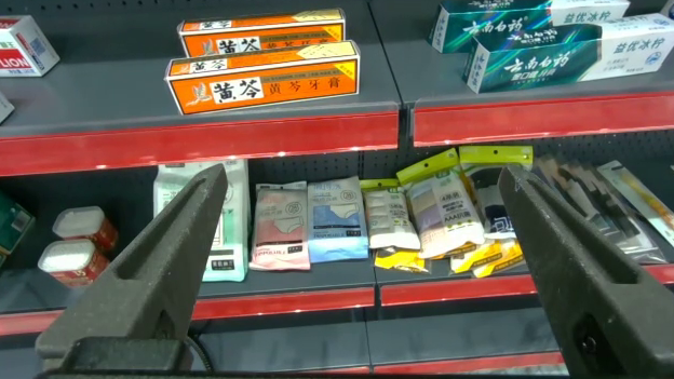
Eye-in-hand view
(1) the camera and pixel (490, 191) less than 400 millimeters apart?
Solution: no
(2) between pixel (280, 62) and pixel (376, 24) which is further from camera
Solution: pixel (376, 24)
(3) How far is pixel (274, 282) from me, looking through this camera? In mm, please.
Solution: 688
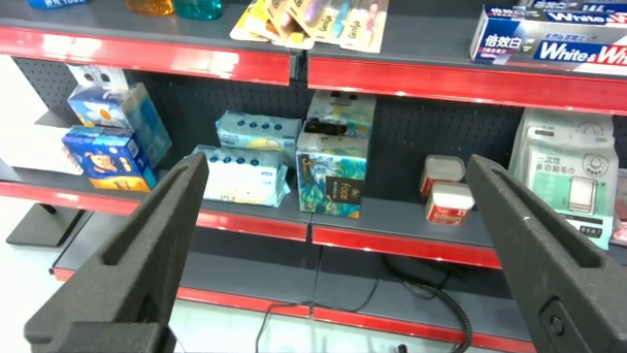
(4) the camera and pixel (234, 82) less than 1000 millimeters apart?
Solution: yes
(5) between pixel (122, 170) and pixel (281, 322) which is further from camera
Solution: pixel (281, 322)
(6) How far is pixel (204, 138) from me, looking through this camera? In mm, please.
Solution: 885
